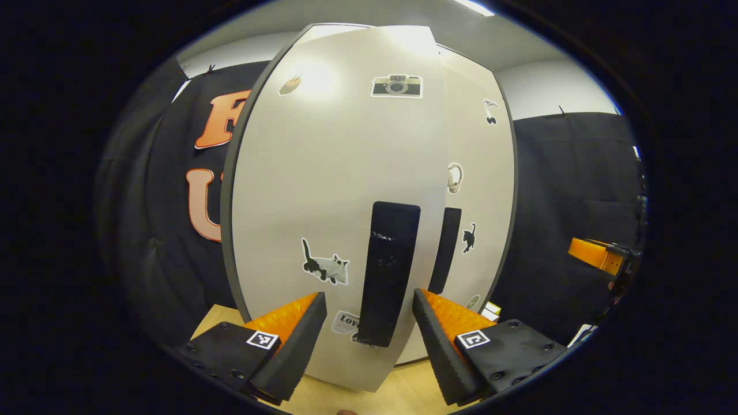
Prompt: Estimate how far from the lens point column 233, row 272 is.
a) 8cm
b) 25cm
c) 17cm
d) 11cm
Response: c

Prompt: Which one is deeper in the image, point column 462, row 331 or point column 382, row 104?
a) point column 462, row 331
b) point column 382, row 104
Response: b

Prompt: What distance is the black handle at pixel column 387, row 271 from the camera at?
a) 8cm
b) 15cm
Response: b

Prompt: Work out how far the black handle at pixel column 387, row 271 is from point column 382, row 104.
a) 4cm
b) 11cm
c) 16cm
d) 7cm
Response: c

Prompt: Can you tell how far point column 373, row 172 is from the camera?
a) 14cm
b) 8cm
Response: a

Prompt: From the camera, how far is point column 322, row 260?
a) 9cm
b) 15cm
Response: b

Prompt: What is the depth value of point column 390, row 176?
a) 14cm
b) 20cm
c) 7cm
d) 10cm
Response: a

